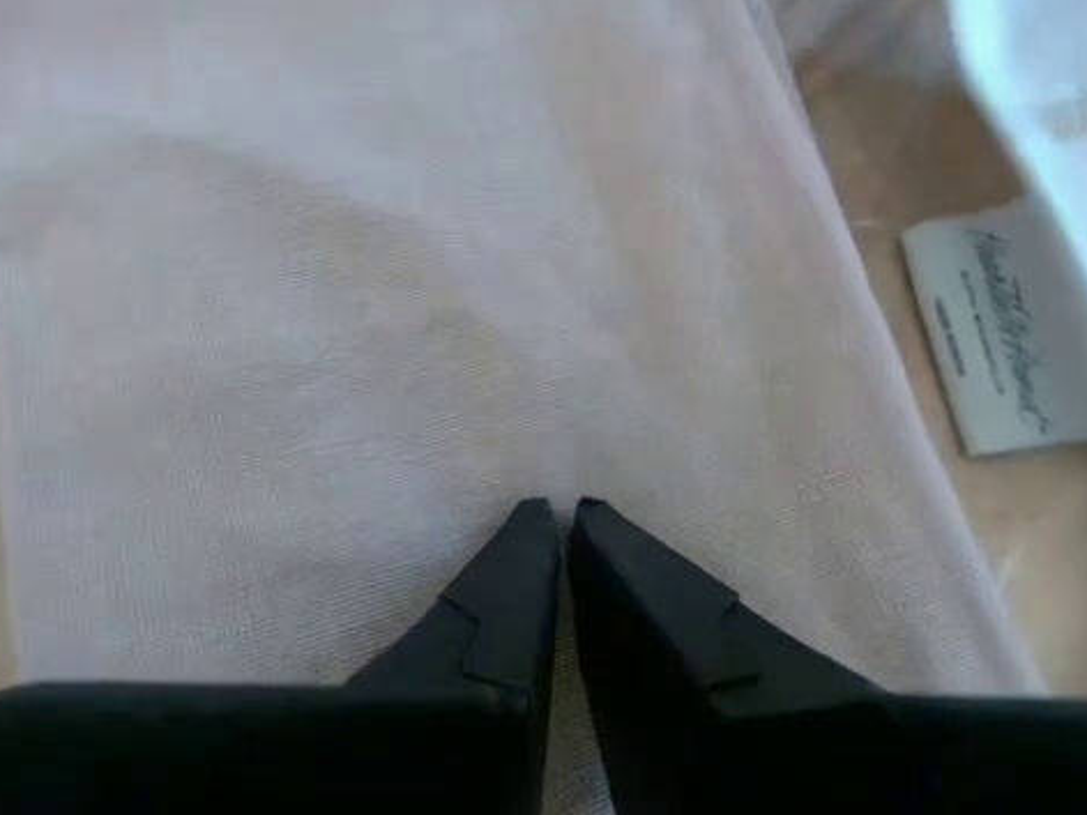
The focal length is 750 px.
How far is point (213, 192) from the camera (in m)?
0.116
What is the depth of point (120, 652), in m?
0.100
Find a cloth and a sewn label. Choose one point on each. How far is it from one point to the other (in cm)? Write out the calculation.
Cloth: at (424, 270), depth ≈ 11.5 cm
Sewn label: at (986, 265), depth ≈ 12.5 cm
Offset across the image ≈ 9.4 cm
Depth offset = 12.5 - 11.5 = 1.0 cm
Distance = √(offset across the image² + depth offset²) = √(9.4² + 1.0²) = 9.5 cm
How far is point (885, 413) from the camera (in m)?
0.113
